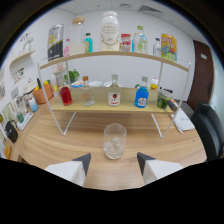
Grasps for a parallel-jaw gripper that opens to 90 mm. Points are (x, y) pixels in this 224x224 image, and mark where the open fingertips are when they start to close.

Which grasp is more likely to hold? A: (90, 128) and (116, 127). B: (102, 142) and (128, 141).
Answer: B

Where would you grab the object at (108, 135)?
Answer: [[101, 137], [129, 138]]

